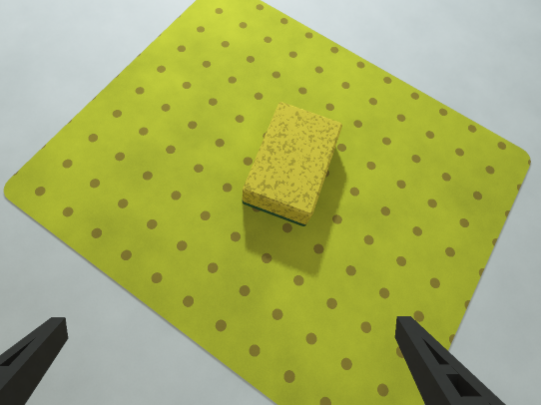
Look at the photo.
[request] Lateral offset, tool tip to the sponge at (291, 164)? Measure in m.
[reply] 0.034 right
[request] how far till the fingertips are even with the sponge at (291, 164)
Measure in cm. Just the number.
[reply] 20.1
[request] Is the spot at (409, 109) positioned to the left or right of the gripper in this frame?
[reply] right
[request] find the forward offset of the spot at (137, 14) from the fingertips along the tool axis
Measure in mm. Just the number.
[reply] 329
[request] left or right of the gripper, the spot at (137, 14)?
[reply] left
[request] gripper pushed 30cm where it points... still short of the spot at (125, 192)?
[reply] nope
